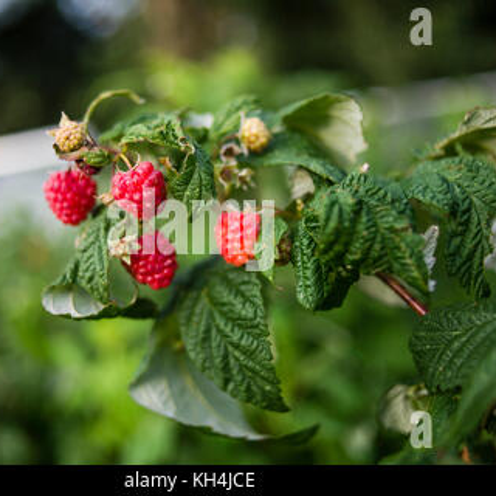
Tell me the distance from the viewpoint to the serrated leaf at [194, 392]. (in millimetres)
292 mm
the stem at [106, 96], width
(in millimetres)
2 mm
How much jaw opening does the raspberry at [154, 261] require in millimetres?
18 mm
